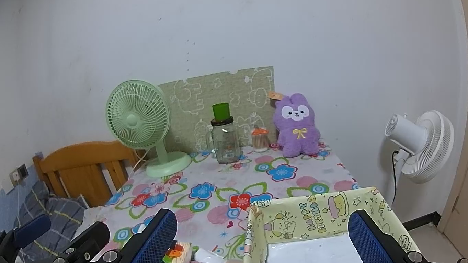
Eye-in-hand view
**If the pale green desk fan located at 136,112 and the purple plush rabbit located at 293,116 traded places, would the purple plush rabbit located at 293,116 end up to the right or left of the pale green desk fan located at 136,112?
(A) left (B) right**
(A) left

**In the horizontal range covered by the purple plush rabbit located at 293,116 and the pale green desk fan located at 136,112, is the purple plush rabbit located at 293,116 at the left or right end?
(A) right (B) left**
(A) right

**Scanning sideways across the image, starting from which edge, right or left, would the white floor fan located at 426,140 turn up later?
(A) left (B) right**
(A) left

